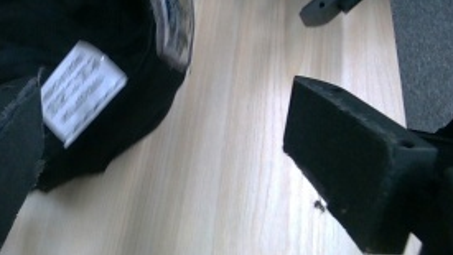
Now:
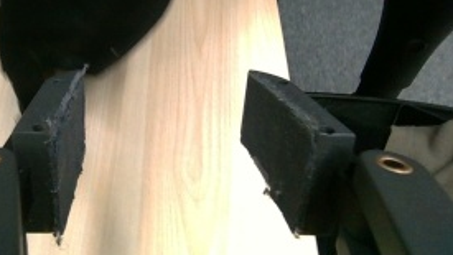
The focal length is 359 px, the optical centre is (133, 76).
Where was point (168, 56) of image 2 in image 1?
[252, 88]
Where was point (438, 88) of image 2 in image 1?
out of view
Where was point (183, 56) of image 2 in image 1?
[271, 90]
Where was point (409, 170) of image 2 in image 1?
on the gripper
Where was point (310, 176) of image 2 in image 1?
on the gripper
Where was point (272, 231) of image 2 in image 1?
out of view
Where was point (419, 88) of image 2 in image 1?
out of view
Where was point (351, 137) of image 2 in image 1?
on the gripper
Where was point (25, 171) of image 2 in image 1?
on the gripper
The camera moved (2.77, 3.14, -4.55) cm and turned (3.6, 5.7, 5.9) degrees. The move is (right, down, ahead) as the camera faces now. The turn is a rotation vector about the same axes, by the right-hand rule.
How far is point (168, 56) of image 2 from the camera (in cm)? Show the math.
Same point in image 1: (252, 88)
Lens distortion: small
With the camera's turn undone = (252, 88) rotated by (-3.6, -5.7, -5.9) degrees = (216, 100)
Disparity in x = 216 - 168 = 48 px
Pixels from centre = 216 - 133 = 83 px
Depth = (focal length * move right - pixels from centre * move ahead) / disparity = (359 * 2.77 - 83 * (-4.55)) / 48 = (994.43 - (-377.65)) / 48 = 1372.08 / 48 = 28.6 cm
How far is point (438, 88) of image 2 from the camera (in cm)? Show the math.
Same point in image 1: out of view, so can't triangulate
Depth ~ 99.5 cm
